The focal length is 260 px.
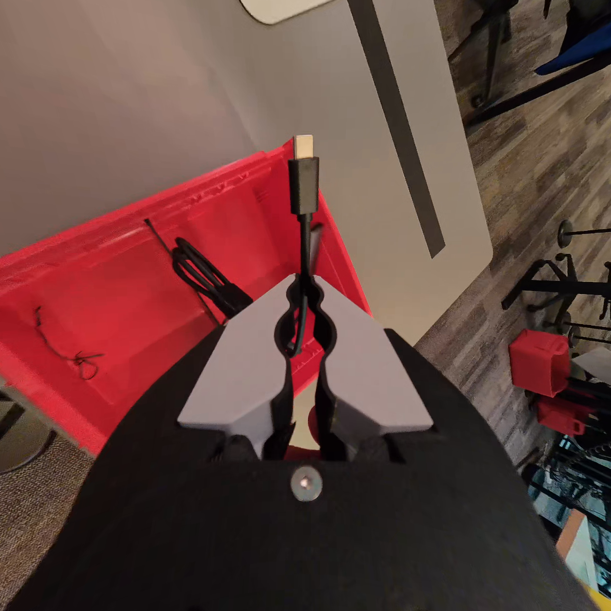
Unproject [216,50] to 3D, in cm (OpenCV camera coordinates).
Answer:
(-9.7, -27.8, 28.5)

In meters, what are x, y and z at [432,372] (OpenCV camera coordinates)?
(0.038, 0.020, 0.078)

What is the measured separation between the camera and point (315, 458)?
0.140 metres

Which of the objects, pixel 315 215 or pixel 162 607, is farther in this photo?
pixel 315 215

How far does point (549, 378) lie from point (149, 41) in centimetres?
275.6

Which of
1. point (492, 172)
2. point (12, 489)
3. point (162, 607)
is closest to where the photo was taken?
point (162, 607)

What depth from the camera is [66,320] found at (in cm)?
25.0

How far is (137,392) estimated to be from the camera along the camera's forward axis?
0.287 m

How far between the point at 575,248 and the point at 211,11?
358.6cm

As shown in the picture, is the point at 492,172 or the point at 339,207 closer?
the point at 339,207

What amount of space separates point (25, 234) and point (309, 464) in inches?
12.62

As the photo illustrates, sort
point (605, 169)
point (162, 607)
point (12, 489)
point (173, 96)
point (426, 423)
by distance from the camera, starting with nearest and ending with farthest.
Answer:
point (162, 607) → point (426, 423) → point (173, 96) → point (12, 489) → point (605, 169)

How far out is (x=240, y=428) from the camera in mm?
64

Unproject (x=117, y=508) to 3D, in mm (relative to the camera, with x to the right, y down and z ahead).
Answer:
(-35, 38, 49)

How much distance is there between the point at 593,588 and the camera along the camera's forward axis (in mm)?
1146

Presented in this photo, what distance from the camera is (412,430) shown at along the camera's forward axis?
63 mm

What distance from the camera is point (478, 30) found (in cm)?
126.7

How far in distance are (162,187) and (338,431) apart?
304 millimetres

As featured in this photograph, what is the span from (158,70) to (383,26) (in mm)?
339

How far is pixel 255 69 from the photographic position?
307 millimetres

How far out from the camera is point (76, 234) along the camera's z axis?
17.0 cm

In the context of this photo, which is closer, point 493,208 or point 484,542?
point 484,542

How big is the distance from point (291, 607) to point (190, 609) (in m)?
0.014
